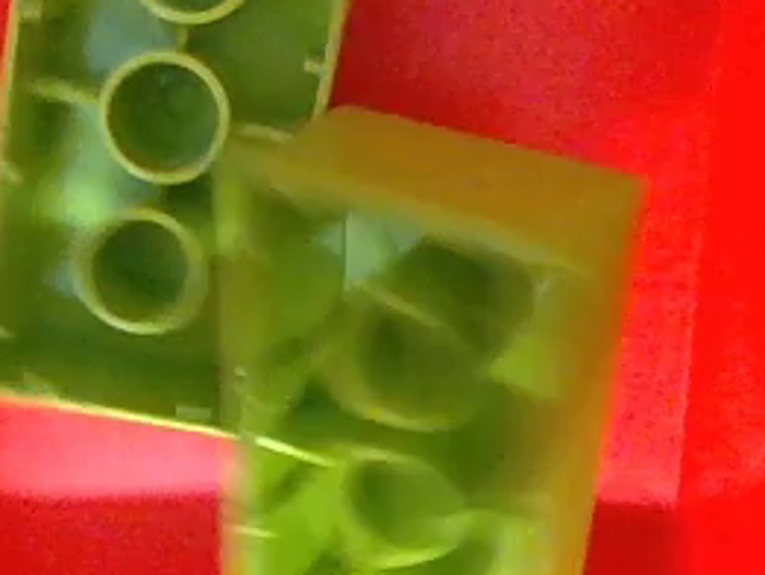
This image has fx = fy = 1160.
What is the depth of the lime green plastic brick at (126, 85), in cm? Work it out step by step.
Real size ≈ 2.9 cm
Edge pixels: (8, 66), (312, 116)
Size in the image = √((312 - 8)² + (116 - 66)²) = 308 px
Depth = focal length · real size / size in the image = 1160 · 2.9 / 308 = 10.9 cm
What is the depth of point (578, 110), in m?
0.14
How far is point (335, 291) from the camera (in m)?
0.10
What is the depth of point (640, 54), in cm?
13.6
